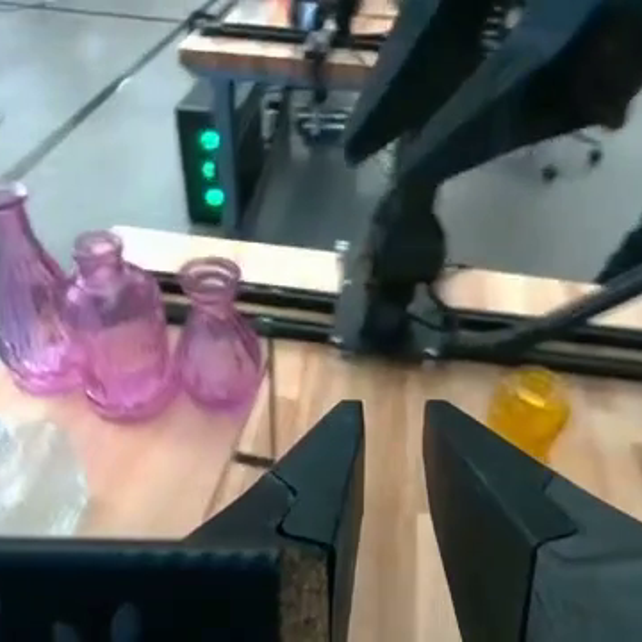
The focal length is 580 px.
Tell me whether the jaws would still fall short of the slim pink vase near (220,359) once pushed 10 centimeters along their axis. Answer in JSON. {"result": true}
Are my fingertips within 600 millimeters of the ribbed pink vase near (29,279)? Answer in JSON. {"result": true}
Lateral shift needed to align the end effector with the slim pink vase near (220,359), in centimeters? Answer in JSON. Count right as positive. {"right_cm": -9.5}
